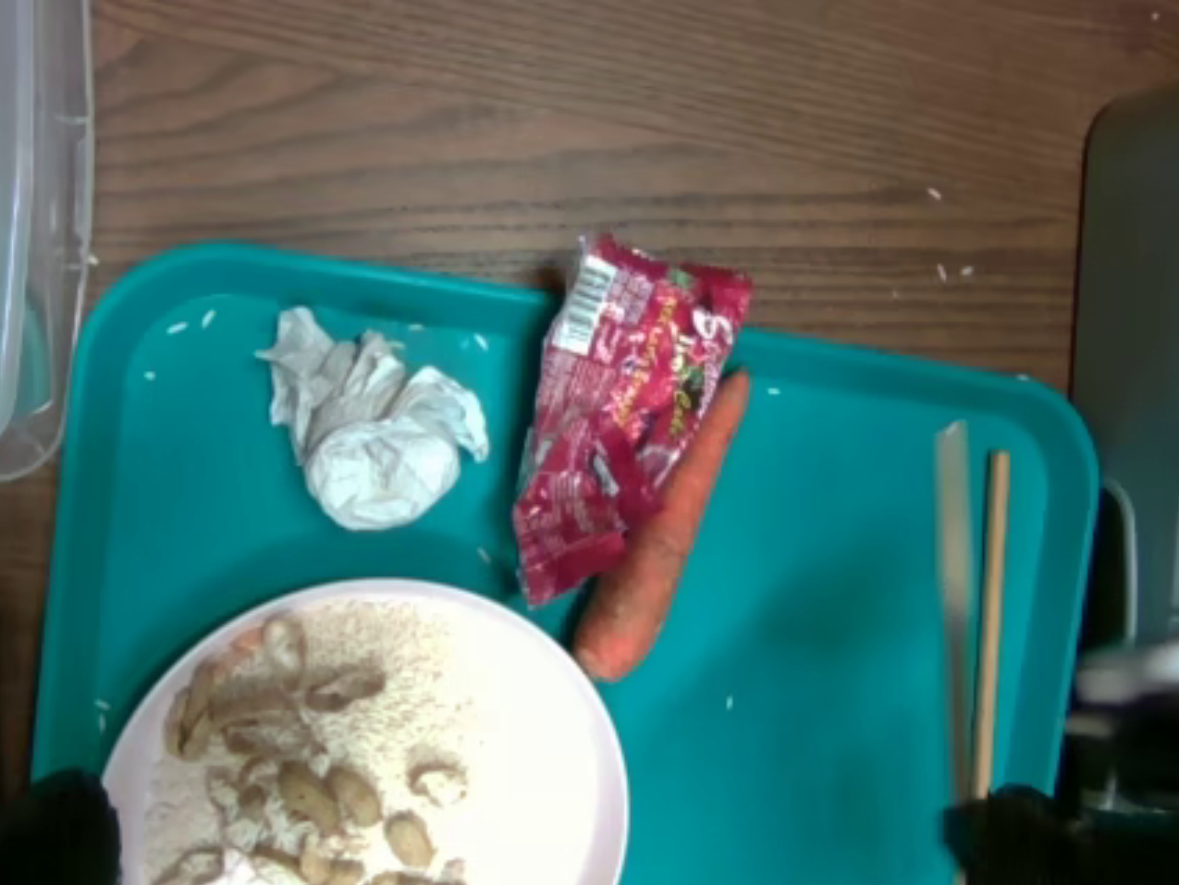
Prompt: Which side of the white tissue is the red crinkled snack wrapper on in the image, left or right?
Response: right

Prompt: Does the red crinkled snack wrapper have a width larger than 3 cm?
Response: yes

